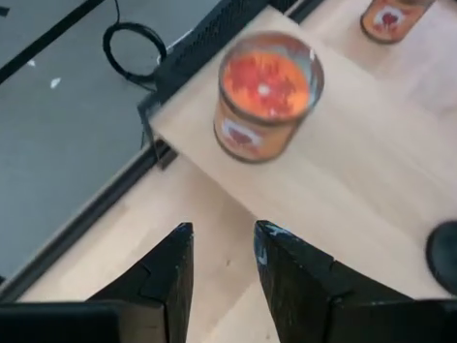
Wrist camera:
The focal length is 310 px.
**Looking at the orange-filled jar at [270, 78], how wide is it? (Unit: millimeters)**
Roughly 70 millimeters.

**What's the biggest dimension of the orange-filled jar at [270, 78]? (Unit: millimeters)**
close to 105 millimeters

**Looking at this photo, what's the depth of the orange-filled jar at [270, 78]? (Unit: millimeters)**
It's roughly 226 millimeters from the lens.

